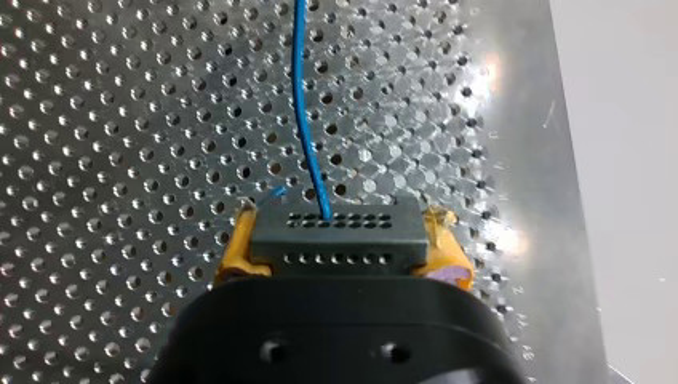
[INFO] the perforated desk located at 120,120 z distance from camera (meters): 0.31
[INFO] depth to the spot at 195,277 (meters): 0.31
[INFO] the spot at 87,50 depth value (meters): 0.31
